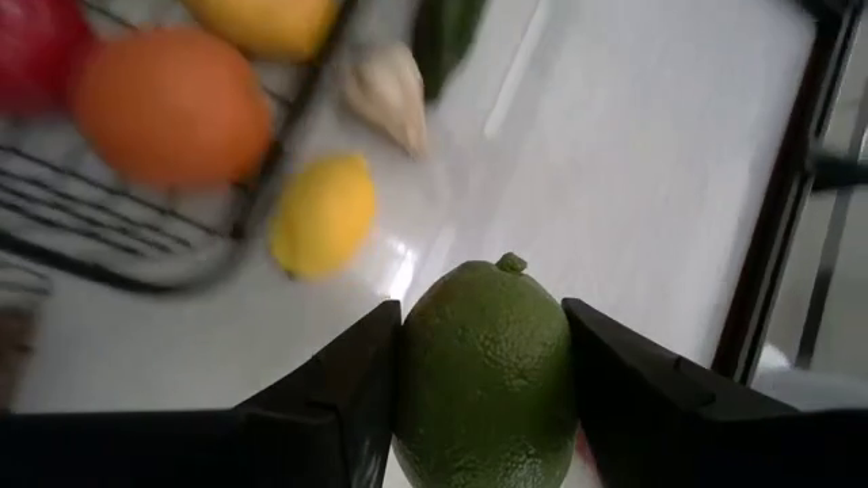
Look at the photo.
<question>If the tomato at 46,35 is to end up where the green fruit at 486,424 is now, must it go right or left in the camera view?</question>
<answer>Right</answer>
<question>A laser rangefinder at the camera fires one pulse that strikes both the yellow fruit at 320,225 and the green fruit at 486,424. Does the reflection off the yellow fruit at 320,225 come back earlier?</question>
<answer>No</answer>
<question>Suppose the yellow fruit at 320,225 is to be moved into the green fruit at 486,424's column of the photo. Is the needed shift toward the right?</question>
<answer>Yes</answer>
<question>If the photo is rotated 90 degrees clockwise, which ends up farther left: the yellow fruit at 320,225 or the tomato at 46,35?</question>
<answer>The yellow fruit</answer>
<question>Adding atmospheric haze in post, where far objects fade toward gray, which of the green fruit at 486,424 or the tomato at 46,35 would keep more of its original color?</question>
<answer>The green fruit</answer>
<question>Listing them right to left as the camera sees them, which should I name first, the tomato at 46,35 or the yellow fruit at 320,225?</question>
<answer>The yellow fruit</answer>
